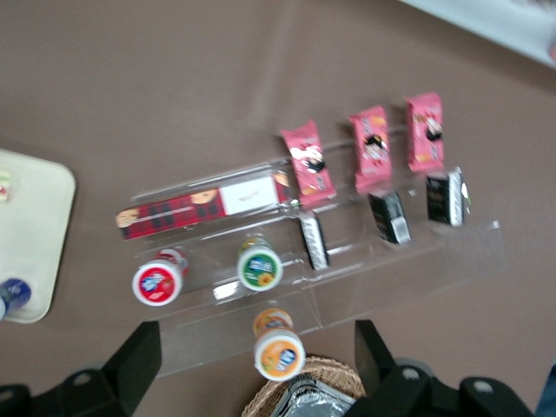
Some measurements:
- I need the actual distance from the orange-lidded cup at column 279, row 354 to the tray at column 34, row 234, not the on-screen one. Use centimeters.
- about 45.4 centimeters
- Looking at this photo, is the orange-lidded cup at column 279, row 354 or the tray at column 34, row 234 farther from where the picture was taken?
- the tray
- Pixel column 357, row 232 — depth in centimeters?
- about 61.2 centimeters
